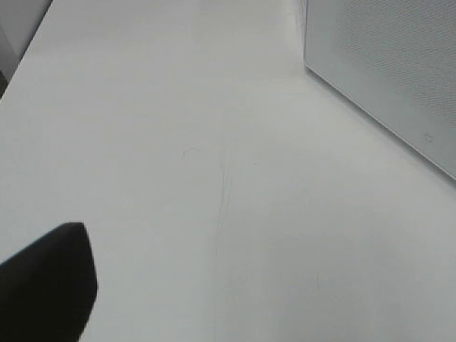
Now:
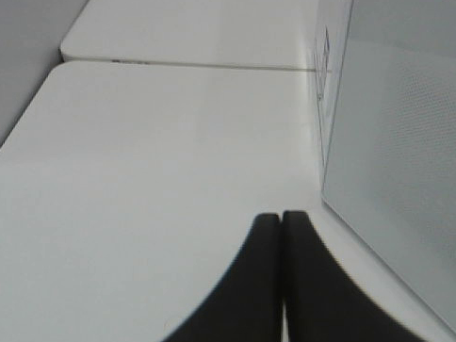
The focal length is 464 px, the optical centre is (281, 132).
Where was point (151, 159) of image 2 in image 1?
[159, 47]
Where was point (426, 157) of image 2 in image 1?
[378, 0]
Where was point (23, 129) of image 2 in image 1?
[46, 29]
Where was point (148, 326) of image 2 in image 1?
[172, 158]
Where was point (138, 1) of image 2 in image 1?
out of view
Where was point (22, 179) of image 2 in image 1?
[53, 66]
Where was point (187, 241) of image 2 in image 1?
[196, 103]
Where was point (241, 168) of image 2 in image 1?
[236, 49]
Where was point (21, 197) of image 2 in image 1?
[55, 79]
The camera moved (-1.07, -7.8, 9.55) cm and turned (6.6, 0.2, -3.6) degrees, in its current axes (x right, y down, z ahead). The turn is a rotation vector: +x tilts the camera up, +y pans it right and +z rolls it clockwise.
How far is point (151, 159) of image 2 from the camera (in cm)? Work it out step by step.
Match in image 1: (159, 47)
Lens distortion: small
Without the rotation = (159, 47) rotated by (-6.6, -0.2, 3.6) degrees = (163, 94)
Parallax in y = 94 - 159 = -65 px
Pixels from centre = 94 - 132 = -38 px
Depth = (focal length × move down - pixels from centre × move ahead) / parallax = (464 × (-7.8) - (-38) × 9.55) / (-65) = (-3619.2 - (-362.9)) / (-65) = -3256.3 / (-65) = 50.1 cm
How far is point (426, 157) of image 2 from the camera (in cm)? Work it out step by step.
Match in image 1: (378, 0)
Lens distortion: small
Without the rotation = (378, 0) rotated by (-6.6, -0.2, 3.6) degrees = (380, 62)
Parallax in y = 62 - 157 = -95 px
Pixels from centre = 62 - 132 = -70 px
Depth = (focal length × move down - pixels from centre × move ahead) / parallax = (464 × (-7.8) - (-70) × 9.55) / (-95) = (-3619.2 - (-668.5)) / (-95) = -2950.7 / (-95) = 31.1 cm
